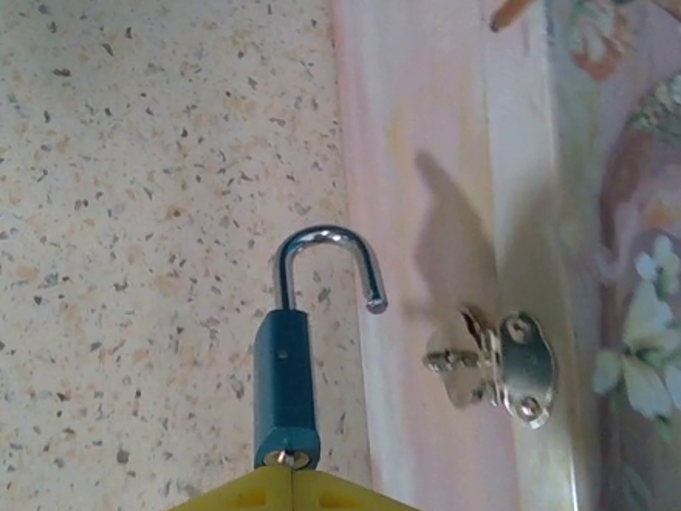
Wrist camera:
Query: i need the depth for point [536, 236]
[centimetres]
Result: 11.8
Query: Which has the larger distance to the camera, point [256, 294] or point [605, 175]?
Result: point [256, 294]
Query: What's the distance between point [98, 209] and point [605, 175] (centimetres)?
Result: 12.2
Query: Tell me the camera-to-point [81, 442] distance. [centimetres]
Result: 15.3
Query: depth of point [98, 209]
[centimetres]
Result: 15.9
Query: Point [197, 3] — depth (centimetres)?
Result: 17.5
